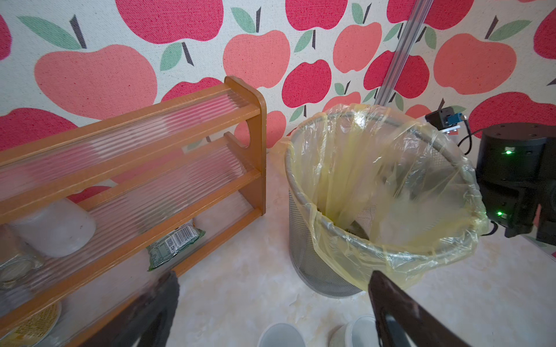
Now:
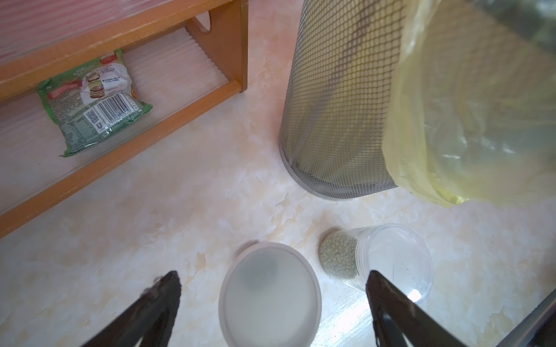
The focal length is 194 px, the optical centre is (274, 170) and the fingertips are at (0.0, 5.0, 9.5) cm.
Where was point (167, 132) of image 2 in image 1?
[213, 248]
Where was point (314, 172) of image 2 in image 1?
[316, 274]
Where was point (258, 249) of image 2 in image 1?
[271, 327]
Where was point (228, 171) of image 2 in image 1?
[253, 277]
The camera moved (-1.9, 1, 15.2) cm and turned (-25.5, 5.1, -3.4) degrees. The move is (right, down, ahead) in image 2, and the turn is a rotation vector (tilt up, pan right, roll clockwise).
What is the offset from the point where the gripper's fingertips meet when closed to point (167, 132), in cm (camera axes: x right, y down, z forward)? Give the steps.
Same point in image 1: (213, 248)
Lens distortion: small
Corrected for the turn = (213, 248) rotated by (25.5, -5.1, 3.4) degrees = (196, 155)
Parallax in x = 196 - 167 = 29 px
Pixels from centre = 196 - 274 = -78 px
Depth = (focal length * move right - pixels from centre * move ahead) / parallax = (194 * (-1.9) - (-78) * 15.2) / 29 = (-368.6 - (-1185.6)) / 29 = 817 / 29 = 28.2 cm
Right of the camera ≈ -15.4 cm
Down from the camera ≈ -5.2 cm
From the fingertips = (right, down, depth) - fingertips = (-15.4, -5.2, 28.2) - (0.0, 5.0, 9.5) = (-15.4, -10.2, 18.7) cm
Is that point where the fingertips would close? no
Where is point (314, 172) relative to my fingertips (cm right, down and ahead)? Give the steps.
Same point in image 1: (316, 274)
Lens distortion: small
Corrected for the turn = (316, 274) rotated by (25.5, -5.1, 3.4) degrees = (291, 180)
Parallax in x = 291 - 314 = -23 px
Pixels from centre = 291 - 274 = 17 px
Depth = (focal length * move right - pixels from centre * move ahead) / parallax = (194 * (-1.9) - 17 * 15.2) / (-23) = (-368.6 - 258.4) / (-23) = -627 / (-23) = 27.3 cm
Right of the camera = (x - centre x) * depth / focal length = (314 - 274) * 27.3 / 194 = 5.6 cm
Down from the camera = (y - centre y) * depth / focal length = (172 - 170) * 27.3 / 194 = 0.3 cm
From the fingertips = (right, down, depth) - fingertips = (5.6, 0.3, 27.3) - (0.0, 5.0, 9.5) = (5.6, -4.7, 17.8) cm
Is that point where the fingertips would close? no
